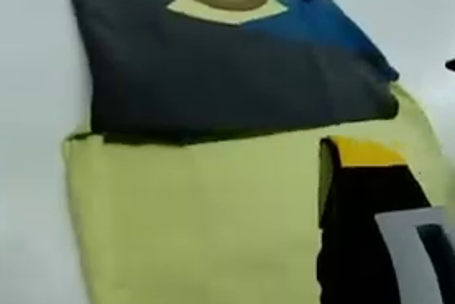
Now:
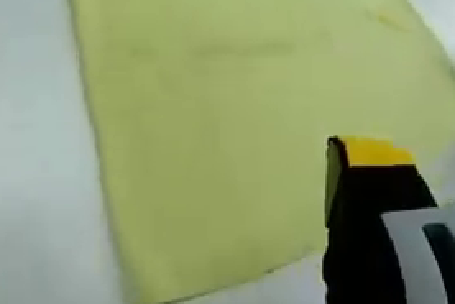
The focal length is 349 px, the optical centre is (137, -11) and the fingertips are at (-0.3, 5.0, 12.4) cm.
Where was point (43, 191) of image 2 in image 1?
out of view
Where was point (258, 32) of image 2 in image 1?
[292, 229]
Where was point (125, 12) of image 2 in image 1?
[142, 231]
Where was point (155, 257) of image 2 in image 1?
out of view
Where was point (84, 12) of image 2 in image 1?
[93, 242]
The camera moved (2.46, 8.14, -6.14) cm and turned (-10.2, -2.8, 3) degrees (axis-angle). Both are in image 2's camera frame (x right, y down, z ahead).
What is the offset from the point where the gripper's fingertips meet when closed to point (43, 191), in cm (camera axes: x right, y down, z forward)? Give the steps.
In image 1: out of view, so can't triangulate
Depth by eye ≈ 14.7 cm
Right of the camera ≈ -4.6 cm
Down from the camera ≈ 10.0 cm
Offset = (right, down, depth) - fingertips = (-4.6, 10.0, 14.7) - (-0.3, 5.0, 12.4) = (-4.3, 5.0, 2.3) cm
Would the fingertips close on that exact spot? no
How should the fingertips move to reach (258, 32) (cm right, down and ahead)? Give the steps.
In image 1: (292, 229)
Lens distortion: too large to triangulate
Depth by eye ≈ 24.5 cm
Right of the camera ≈ 8.9 cm
Down from the camera ≈ 3.1 cm
Offset = (right, down, depth) - fingertips = (8.9, 3.1, 24.5) - (-0.3, 5.0, 12.4) = (9.2, -1.9, 12.1) cm
Would the fingertips close on that exact spot? no
